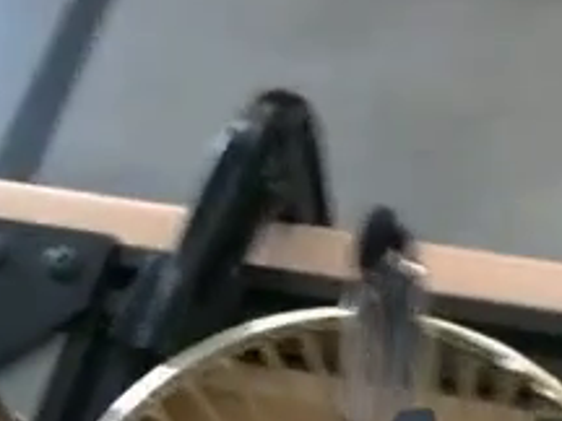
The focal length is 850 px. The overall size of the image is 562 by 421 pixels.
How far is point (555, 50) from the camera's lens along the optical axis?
51.09 inches

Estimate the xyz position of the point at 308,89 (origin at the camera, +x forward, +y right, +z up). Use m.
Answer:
(1.335, 0.047, 0.184)

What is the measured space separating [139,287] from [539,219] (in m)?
1.02

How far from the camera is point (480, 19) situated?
4.437 feet

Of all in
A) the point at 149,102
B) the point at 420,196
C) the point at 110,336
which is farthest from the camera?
the point at 149,102

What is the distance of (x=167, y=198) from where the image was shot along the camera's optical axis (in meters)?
1.27

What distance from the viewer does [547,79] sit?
4.171 feet

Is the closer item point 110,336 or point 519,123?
point 110,336

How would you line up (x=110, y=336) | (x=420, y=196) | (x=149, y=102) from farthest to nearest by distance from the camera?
(x=149, y=102) → (x=420, y=196) → (x=110, y=336)

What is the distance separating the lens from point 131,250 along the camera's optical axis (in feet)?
0.73

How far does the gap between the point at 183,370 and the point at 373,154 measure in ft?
3.52

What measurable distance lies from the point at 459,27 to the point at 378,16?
0.13 meters

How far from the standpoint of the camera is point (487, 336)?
0.20 meters

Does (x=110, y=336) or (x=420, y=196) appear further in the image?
(x=420, y=196)

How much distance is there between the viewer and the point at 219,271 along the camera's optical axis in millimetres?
205

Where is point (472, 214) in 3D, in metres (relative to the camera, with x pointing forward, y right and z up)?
(1.173, 0.271, -0.005)

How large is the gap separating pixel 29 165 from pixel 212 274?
1.20m

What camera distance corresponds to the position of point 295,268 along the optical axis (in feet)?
0.70

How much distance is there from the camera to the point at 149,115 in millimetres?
1357

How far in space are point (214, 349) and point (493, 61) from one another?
119.1cm

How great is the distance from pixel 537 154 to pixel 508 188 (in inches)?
2.85

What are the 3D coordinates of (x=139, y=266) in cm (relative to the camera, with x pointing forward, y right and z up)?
(21.9, -3.4, -1.4)

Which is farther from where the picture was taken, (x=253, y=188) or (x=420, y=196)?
(x=420, y=196)
